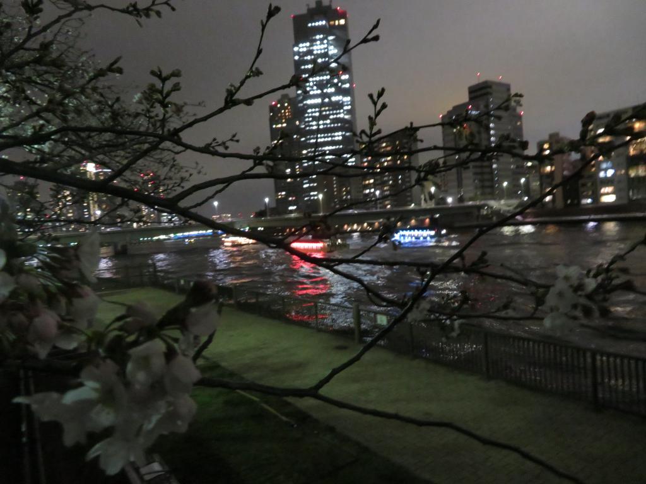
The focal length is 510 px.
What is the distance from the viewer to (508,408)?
821 centimetres

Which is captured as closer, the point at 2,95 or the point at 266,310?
the point at 2,95

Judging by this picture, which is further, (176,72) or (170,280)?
(170,280)

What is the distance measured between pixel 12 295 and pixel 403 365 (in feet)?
32.7

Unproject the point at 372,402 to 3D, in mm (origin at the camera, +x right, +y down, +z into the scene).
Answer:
(847, 2747, 8703)

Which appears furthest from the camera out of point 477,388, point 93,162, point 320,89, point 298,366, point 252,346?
point 252,346

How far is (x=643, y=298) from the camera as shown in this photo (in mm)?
22625

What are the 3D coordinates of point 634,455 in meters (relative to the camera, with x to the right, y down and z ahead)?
(3.96, 2.71, 6.45)

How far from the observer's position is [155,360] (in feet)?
3.28

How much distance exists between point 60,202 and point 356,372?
6.36 metres

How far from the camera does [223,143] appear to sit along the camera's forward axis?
5.70 metres

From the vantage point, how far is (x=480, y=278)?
144 inches

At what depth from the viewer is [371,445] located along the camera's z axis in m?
7.09

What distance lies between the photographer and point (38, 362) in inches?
59.1

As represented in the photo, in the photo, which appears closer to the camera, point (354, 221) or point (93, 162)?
point (93, 162)

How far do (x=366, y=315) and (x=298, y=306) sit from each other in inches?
120

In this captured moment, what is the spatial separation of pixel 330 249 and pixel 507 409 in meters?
44.4

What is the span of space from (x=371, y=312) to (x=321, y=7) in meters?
7.68

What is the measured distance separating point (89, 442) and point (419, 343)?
896cm

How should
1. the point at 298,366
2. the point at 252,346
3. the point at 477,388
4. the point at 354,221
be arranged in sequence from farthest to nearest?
the point at 354,221 → the point at 252,346 → the point at 298,366 → the point at 477,388

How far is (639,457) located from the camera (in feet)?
21.0

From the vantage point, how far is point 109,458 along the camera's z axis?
3.41ft

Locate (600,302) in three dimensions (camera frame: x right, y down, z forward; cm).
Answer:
(168, 36, 308)
